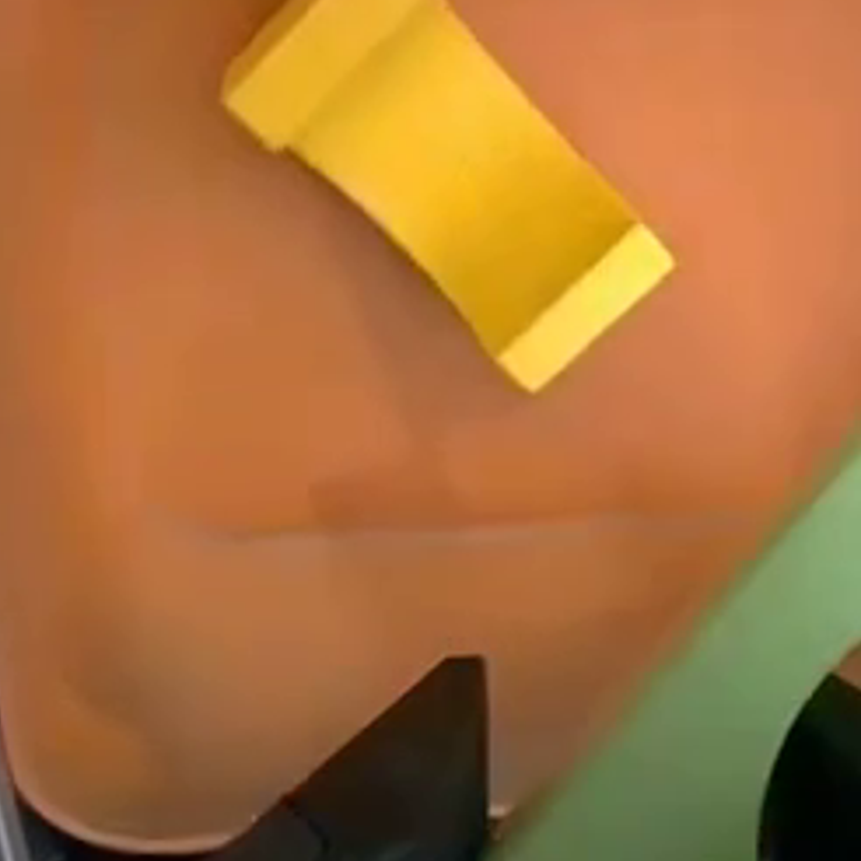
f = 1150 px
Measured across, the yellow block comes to 1 inch.
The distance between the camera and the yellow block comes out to 6 inches.
